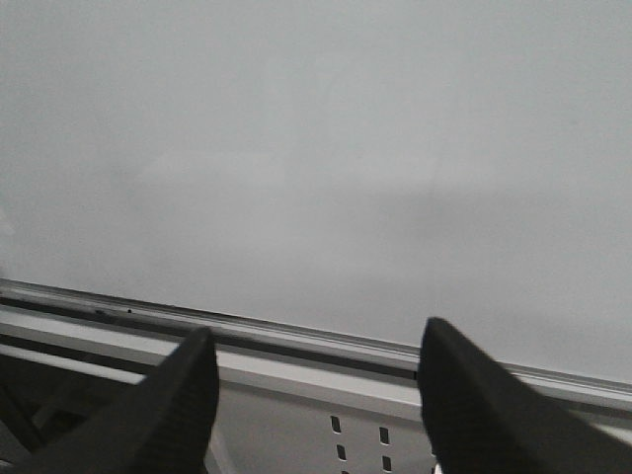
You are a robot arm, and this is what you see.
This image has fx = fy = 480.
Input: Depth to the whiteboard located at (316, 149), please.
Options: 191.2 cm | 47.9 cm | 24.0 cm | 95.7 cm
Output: 24.0 cm
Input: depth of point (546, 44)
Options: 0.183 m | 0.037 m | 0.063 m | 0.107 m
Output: 0.183 m
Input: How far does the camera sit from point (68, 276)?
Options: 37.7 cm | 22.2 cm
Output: 37.7 cm
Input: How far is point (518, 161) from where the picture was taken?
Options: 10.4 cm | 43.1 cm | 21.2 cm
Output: 21.2 cm
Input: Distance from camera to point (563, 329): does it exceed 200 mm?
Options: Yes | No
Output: Yes
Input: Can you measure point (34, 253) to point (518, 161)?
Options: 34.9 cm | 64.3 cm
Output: 34.9 cm
